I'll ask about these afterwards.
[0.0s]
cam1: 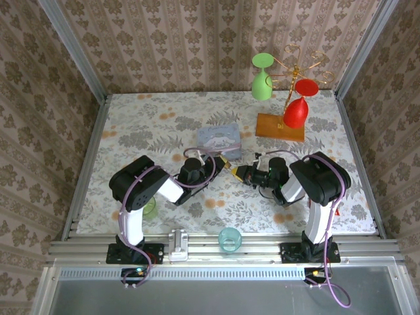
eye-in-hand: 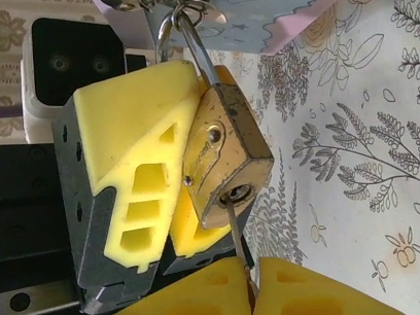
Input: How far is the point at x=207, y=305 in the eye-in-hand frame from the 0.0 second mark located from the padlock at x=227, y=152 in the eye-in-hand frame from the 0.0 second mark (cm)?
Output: 3.6
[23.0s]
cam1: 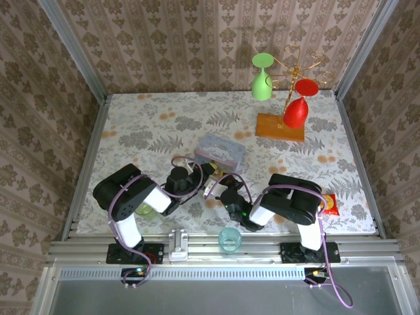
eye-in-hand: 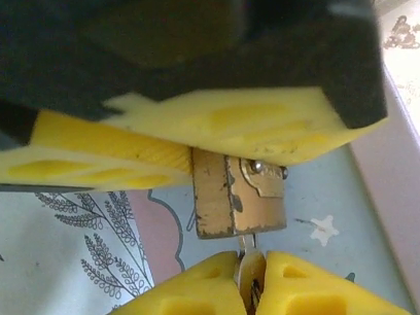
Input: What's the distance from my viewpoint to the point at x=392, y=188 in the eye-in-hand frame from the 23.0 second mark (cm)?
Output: 9.9
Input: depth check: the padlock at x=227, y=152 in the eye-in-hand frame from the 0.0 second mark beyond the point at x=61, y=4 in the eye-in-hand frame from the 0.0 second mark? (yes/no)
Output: No
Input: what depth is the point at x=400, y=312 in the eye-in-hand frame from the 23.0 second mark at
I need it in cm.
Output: 6.5
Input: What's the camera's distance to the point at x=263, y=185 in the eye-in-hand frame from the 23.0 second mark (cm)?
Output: 7.9
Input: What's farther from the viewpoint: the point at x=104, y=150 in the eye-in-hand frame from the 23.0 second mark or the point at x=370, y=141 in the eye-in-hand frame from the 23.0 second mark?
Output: point at x=370, y=141 in the eye-in-hand frame from the 23.0 second mark
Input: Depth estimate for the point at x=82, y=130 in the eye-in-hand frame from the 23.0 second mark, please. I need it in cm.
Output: 4.7
